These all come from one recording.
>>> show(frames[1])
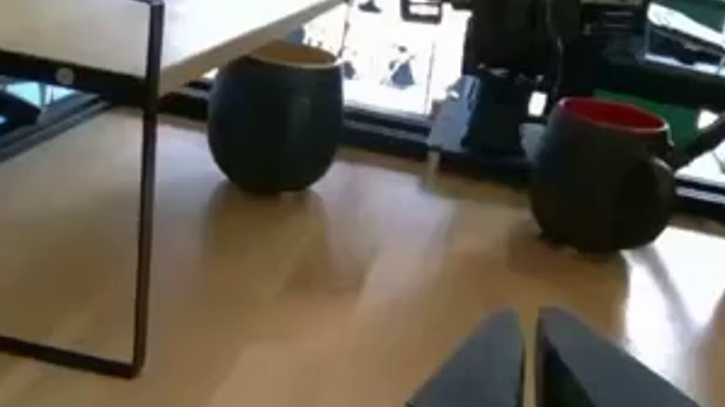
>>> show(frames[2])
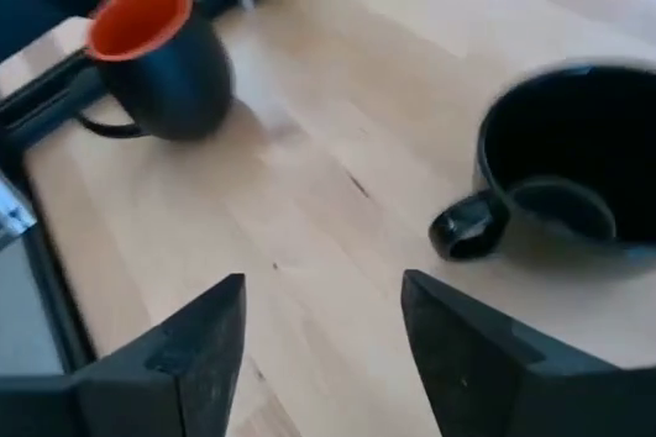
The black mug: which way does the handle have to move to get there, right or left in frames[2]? Right
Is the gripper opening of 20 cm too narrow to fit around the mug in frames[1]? No
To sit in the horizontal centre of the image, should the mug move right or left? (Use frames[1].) Left
